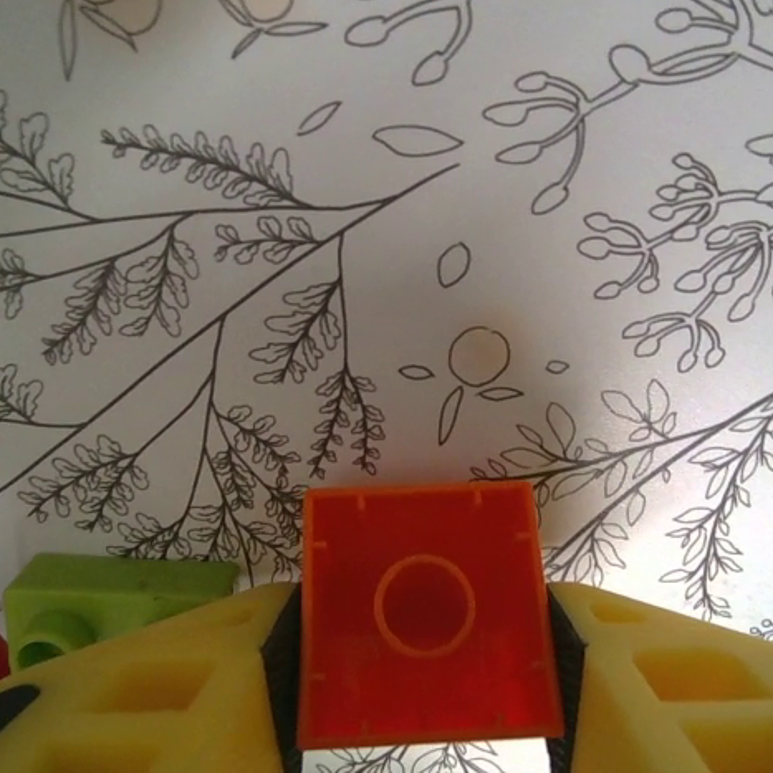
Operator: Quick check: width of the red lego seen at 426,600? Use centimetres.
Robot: 3.1 centimetres
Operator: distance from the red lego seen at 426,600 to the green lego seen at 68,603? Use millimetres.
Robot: 52 millimetres
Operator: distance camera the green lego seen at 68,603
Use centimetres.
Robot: 9.1 centimetres
